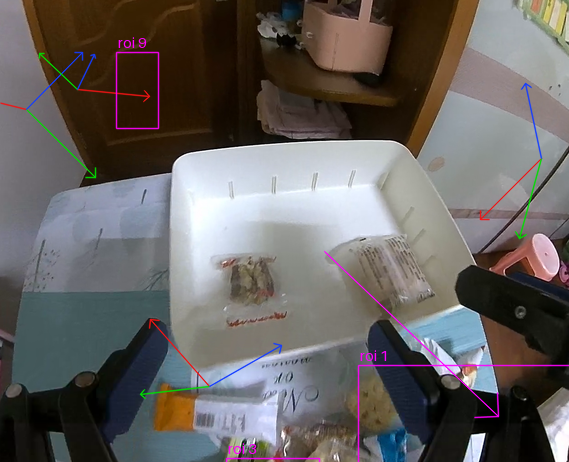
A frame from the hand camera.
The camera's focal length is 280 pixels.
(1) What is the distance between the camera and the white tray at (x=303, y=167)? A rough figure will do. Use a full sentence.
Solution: In camera coordinates, the white tray at (x=303, y=167) has a depth of 37 cm.
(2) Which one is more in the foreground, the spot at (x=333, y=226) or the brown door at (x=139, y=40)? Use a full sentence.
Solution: From the camera's viewpoint, the closer of the spot at (x=333, y=226) and the brown door at (x=139, y=40) is the spot at (x=333, y=226).
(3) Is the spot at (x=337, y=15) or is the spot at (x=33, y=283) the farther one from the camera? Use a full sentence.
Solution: Between the spot at (x=337, y=15) and the spot at (x=33, y=283), the more distant from the lens is the spot at (x=337, y=15).
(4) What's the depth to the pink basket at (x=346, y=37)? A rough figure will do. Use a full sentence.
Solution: The pink basket at (x=346, y=37) has a depth from the camera of 51 cm.
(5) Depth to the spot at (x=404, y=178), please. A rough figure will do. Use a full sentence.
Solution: Measured from the camera, the spot at (x=404, y=178) is 39 cm away.
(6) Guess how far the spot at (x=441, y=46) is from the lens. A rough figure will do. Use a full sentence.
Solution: The spot at (x=441, y=46) has a depth from the camera of 38 cm.
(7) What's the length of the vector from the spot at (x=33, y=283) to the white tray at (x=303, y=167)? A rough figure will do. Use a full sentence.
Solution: The real-world distance between the spot at (x=33, y=283) and the white tray at (x=303, y=167) is approximately 43 cm.
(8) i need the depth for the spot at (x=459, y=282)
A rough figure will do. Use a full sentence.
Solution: The spot at (x=459, y=282) sits 13 cm from the camera.
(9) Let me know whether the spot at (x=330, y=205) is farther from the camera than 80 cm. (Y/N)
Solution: N
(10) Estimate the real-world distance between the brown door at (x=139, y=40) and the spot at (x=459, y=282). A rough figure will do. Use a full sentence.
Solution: The spot at (x=459, y=282) lies at a distance from the brown door at (x=139, y=40) of about 117 cm.
